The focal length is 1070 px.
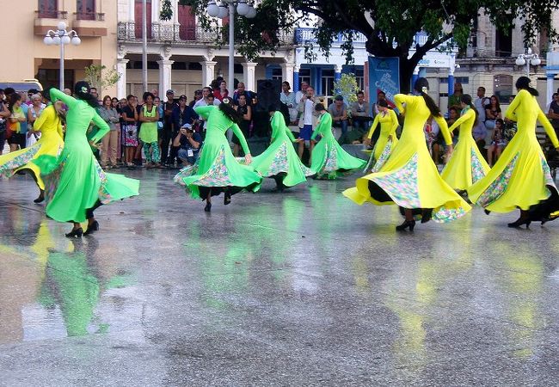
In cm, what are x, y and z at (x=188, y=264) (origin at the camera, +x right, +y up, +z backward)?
(-78, -61, -920)

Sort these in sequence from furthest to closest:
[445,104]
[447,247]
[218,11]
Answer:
1. [445,104]
2. [218,11]
3. [447,247]

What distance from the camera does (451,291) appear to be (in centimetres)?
809

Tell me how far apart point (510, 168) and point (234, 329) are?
6.14m

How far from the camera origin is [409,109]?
450 inches

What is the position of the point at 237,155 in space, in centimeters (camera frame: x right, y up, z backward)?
(-86, 79, -2217)

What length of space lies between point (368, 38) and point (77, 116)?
14.5 meters

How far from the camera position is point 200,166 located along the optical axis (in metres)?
13.5

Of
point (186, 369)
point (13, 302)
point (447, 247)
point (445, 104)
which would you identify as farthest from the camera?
point (445, 104)

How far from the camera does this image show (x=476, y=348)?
630cm

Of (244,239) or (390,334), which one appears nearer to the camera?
(390,334)

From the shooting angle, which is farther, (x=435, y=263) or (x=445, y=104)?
(x=445, y=104)

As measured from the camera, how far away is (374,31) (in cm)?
2375

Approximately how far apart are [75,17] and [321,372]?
4362 centimetres

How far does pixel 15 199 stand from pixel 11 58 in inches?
1275

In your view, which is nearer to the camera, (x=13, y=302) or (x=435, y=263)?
(x=13, y=302)

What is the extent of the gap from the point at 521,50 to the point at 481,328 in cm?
5976

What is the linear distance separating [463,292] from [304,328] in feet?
5.72

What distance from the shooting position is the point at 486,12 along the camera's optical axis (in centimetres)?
2219

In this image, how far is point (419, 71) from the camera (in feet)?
189

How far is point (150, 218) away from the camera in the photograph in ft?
41.6

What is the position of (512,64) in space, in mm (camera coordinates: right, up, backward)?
(13817, 7687, -63625)

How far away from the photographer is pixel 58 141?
14.0m
